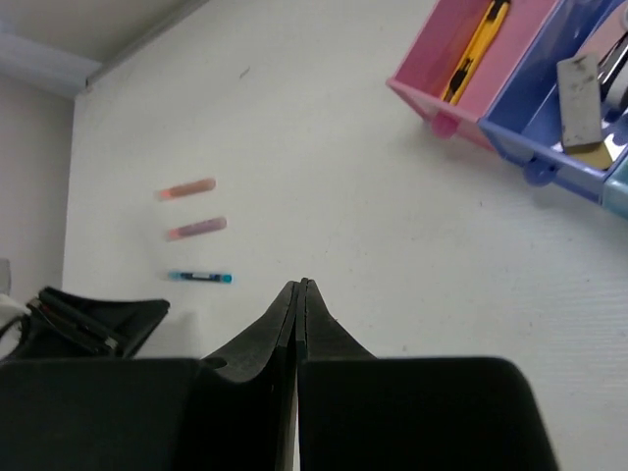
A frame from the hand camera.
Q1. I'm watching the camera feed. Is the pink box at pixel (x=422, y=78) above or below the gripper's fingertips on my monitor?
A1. Above.

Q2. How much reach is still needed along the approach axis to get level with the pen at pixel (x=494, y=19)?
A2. 23.3 centimeters.

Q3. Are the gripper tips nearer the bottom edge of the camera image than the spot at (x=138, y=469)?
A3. No.

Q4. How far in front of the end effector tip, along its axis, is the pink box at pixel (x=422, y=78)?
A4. 19.6 centimeters.

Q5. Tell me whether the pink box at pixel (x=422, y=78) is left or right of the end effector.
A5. Right.

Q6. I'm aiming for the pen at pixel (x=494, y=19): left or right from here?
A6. Right.

